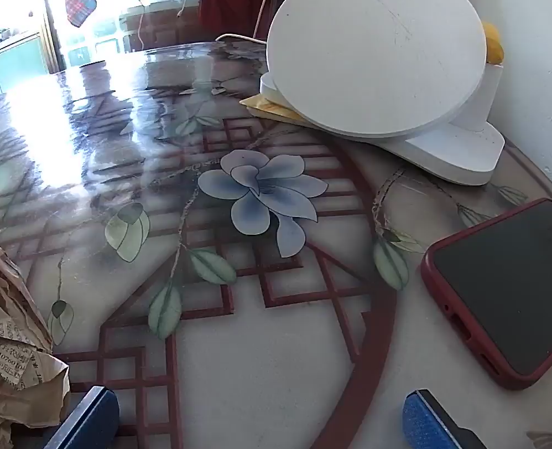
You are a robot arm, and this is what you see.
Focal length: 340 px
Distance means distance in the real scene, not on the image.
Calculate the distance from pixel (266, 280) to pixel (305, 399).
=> about 4.6 cm
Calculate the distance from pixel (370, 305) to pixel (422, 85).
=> about 13.9 cm
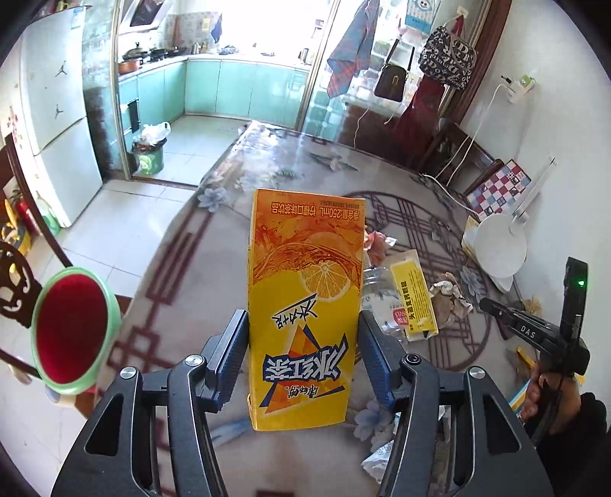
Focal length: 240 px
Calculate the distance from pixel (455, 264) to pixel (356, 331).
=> about 47.6 cm
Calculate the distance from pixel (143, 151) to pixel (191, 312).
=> about 165.5 cm
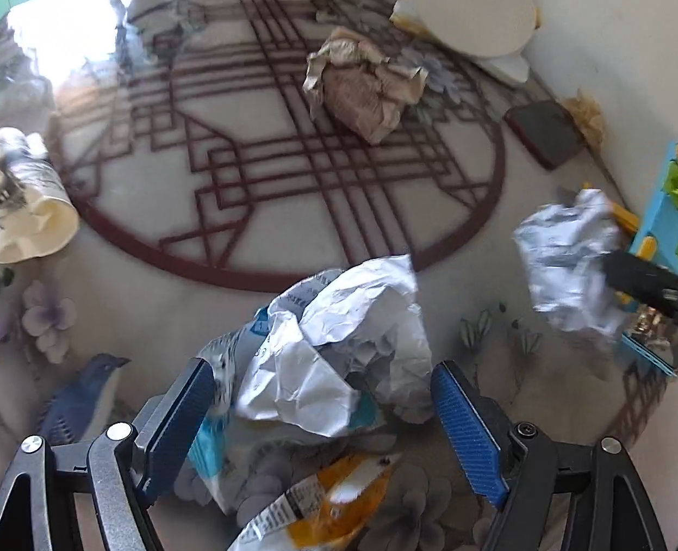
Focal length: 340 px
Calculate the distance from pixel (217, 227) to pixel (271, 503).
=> about 15.7 cm
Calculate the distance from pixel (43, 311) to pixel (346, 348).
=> about 17.6 cm
